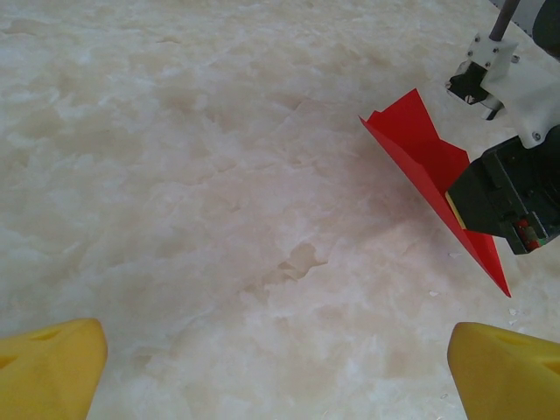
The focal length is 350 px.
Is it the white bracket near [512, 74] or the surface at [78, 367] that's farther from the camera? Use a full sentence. Of the white bracket near [512, 74] and the surface at [78, 367], the more remote from the camera is the white bracket near [512, 74].
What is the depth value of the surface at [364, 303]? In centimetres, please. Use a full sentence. The distance from the camera to the surface at [364, 303] is 30.2 cm.
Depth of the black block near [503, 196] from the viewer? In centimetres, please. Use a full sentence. The black block near [503, 196] sits 21.9 cm from the camera.
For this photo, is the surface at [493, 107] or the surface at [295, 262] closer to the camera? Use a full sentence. When the surface at [493, 107] and the surface at [295, 262] are compared by distance to the camera, the closer is the surface at [493, 107].
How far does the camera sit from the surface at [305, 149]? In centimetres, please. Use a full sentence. Along the camera's viewing axis, the surface at [305, 149] is 37.2 cm out.
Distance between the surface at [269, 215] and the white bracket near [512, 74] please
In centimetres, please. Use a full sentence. Going straight from the surface at [269, 215] to the white bracket near [512, 74] covers 21.2 cm.
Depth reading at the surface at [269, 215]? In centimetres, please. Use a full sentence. The surface at [269, 215] sits 32.6 cm from the camera.
